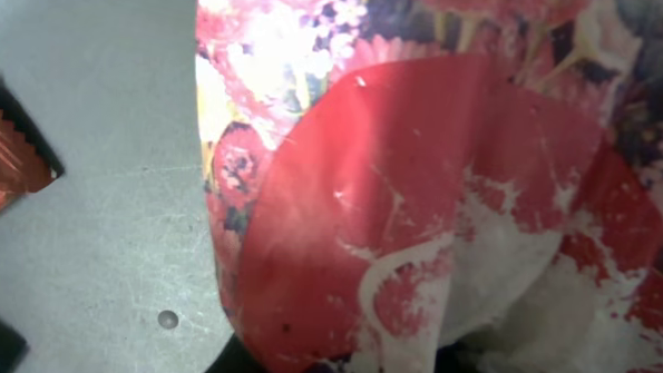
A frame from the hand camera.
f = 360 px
how to center the jaws on the red snack bag located at <12, 169>? left or right, up or down, how much
3.5 in to the left, 1.3 in up

How far forward until the jaws are level with the red snack bag located at <12, 169>?
~0.8 in

